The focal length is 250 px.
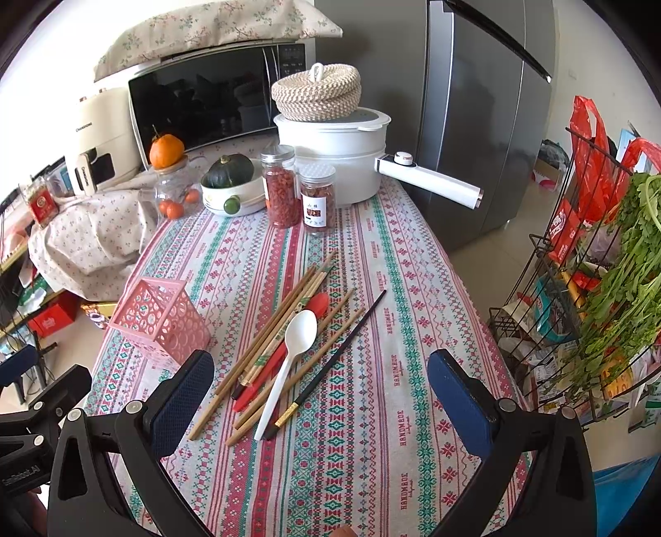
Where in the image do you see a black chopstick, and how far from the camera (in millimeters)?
[334,359], 283 millimeters

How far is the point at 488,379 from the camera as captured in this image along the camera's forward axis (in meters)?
0.243

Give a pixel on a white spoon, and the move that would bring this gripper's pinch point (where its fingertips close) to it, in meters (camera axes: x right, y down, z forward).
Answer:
(289,359), offset (-0.038, 0.051, 0.139)

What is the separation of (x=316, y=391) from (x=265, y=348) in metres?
0.081

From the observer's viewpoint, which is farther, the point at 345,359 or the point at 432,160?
the point at 432,160

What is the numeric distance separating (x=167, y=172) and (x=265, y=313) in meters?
0.387

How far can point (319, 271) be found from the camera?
38.1 cm

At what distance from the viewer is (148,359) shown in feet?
0.832

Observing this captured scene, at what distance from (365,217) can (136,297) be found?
41.5 cm

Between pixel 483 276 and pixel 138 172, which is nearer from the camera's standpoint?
pixel 138 172

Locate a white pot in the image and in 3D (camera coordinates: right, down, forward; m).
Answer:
[334, 161], at (0.021, -0.208, 0.414)

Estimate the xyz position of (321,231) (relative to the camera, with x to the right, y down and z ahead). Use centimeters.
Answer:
(-0.3, -8.7, 45.5)

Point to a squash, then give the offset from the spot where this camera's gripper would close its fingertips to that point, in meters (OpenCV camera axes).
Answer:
[231, 171], offset (-0.183, -0.250, 0.317)

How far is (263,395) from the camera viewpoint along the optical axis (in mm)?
249

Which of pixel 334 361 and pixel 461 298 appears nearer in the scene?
pixel 334 361

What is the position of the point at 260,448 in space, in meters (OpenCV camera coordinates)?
(-0.065, 0.173, 0.212)

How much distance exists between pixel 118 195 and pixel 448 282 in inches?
30.56

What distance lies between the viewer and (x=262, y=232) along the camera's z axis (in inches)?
18.01

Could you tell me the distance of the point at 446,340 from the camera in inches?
11.56

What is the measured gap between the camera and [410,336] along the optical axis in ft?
0.991

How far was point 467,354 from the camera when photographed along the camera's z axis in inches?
10.61
